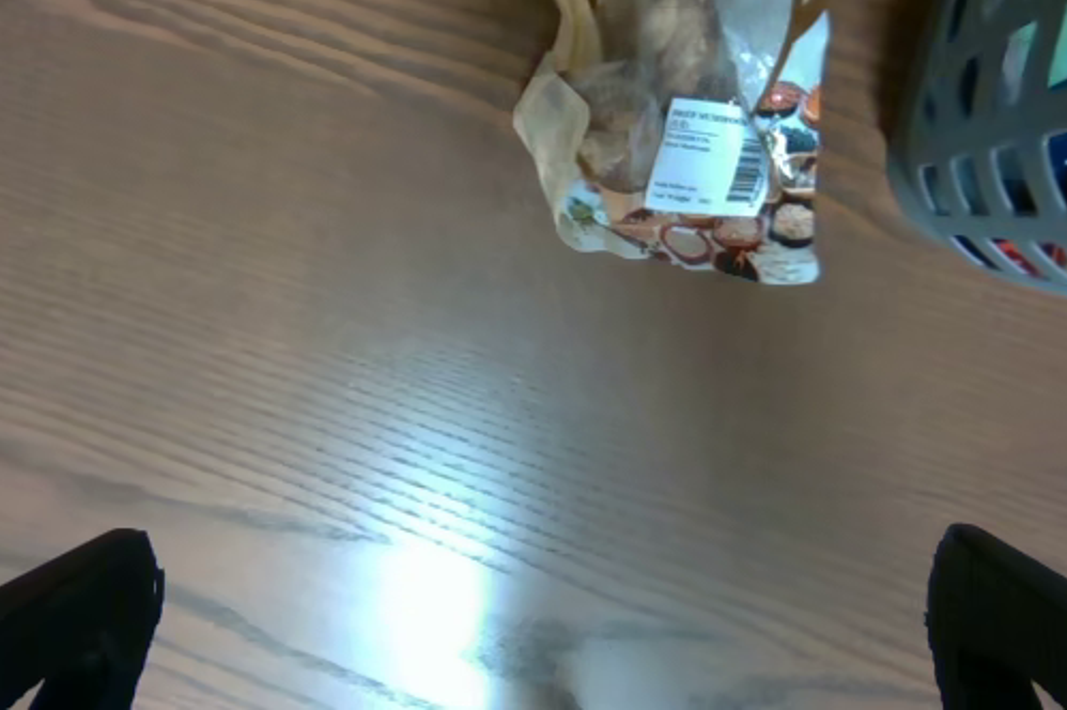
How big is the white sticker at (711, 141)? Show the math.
Real span ≈ 4.0 cm
Opposite edges: (704, 214), (716, 102)
Span in the image = √((716 - 704)² + (214 - 102)²) = 113 px
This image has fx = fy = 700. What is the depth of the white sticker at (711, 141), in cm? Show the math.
Depth = focal length · real span / span in the image = 700 · 4.0 / 113 = 24.8 cm
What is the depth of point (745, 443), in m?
0.291
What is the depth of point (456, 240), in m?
0.288
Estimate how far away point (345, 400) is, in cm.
29.8
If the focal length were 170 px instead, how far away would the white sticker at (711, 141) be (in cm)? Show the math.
Depth = focal length · real span / span in the image = 170 · 4.0 / 113 = 6.0 cm
